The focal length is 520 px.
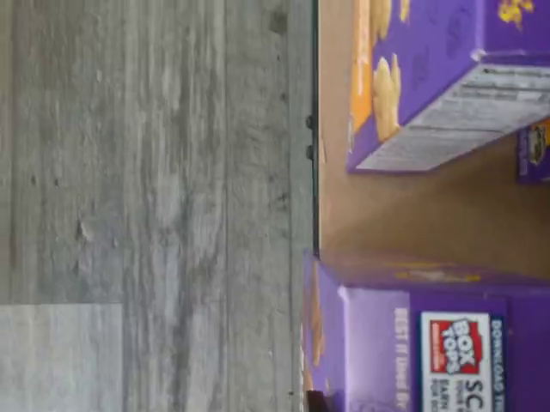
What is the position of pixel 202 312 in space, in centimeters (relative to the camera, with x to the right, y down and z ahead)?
(-5.9, 7.1, 38.1)

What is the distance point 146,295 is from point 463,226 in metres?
0.23

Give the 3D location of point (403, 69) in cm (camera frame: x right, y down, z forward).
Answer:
(4.3, -5.1, 18.3)

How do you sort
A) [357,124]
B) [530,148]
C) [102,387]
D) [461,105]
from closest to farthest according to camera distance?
[461,105] → [357,124] → [530,148] → [102,387]

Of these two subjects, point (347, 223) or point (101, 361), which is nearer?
point (347, 223)

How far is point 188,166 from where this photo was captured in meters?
0.39

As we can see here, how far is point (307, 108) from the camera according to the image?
0.39 meters

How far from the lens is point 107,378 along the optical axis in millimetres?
376

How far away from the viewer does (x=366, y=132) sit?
9.80 inches

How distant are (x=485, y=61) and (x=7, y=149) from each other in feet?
1.18

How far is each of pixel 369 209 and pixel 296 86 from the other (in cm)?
12.6

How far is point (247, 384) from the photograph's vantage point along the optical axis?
1.246 ft

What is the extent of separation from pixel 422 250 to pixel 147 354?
0.686ft

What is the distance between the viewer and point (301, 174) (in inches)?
15.32

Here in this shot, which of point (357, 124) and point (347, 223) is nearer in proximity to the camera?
point (357, 124)

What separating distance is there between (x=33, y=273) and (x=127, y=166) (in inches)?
4.03

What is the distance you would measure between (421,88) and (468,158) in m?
0.17

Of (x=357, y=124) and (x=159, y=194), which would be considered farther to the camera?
(x=159, y=194)

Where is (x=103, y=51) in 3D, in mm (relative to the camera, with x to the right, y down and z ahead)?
(-133, -122, 388)

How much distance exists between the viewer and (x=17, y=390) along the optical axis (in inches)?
14.73

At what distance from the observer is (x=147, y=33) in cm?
38.9

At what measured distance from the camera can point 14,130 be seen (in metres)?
0.38

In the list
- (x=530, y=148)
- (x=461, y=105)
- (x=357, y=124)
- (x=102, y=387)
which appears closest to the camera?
(x=461, y=105)
